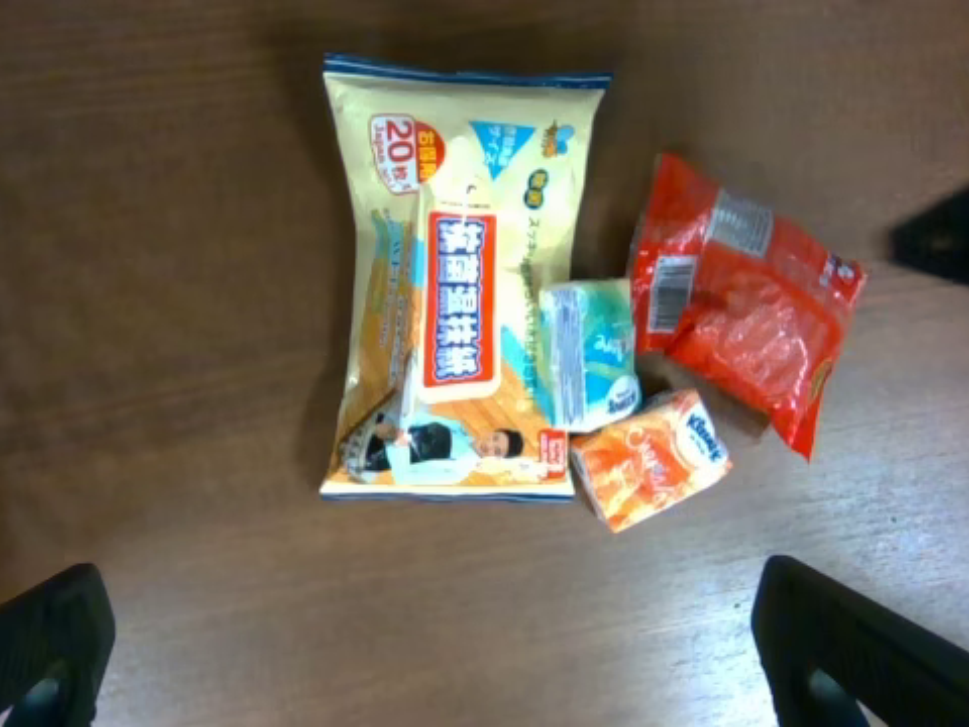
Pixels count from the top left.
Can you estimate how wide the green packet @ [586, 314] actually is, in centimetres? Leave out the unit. 4.3
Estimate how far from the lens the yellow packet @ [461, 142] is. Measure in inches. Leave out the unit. 11.7
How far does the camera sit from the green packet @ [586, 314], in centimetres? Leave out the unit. 31.8
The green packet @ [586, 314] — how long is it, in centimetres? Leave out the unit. 7.2
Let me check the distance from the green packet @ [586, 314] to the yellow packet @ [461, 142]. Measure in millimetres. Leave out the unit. 100
